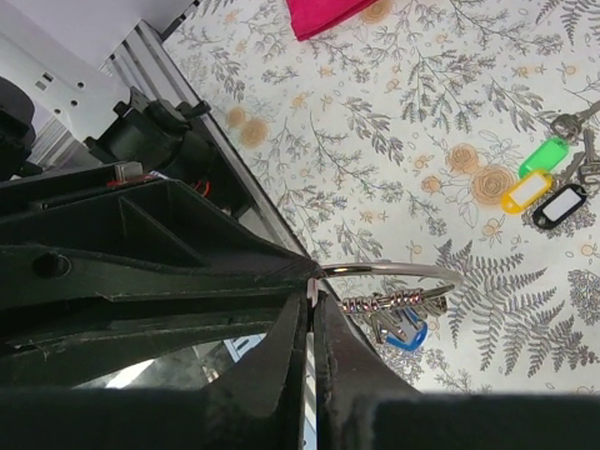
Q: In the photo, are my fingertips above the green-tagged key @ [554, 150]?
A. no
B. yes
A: A
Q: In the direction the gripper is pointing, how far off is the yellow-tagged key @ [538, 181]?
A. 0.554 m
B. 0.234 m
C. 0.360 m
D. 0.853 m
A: B
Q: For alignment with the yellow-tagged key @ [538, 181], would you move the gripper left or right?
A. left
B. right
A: B
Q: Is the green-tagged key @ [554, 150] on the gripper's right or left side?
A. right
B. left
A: A
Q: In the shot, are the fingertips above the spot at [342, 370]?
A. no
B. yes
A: B
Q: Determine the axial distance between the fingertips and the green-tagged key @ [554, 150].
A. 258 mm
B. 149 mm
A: A
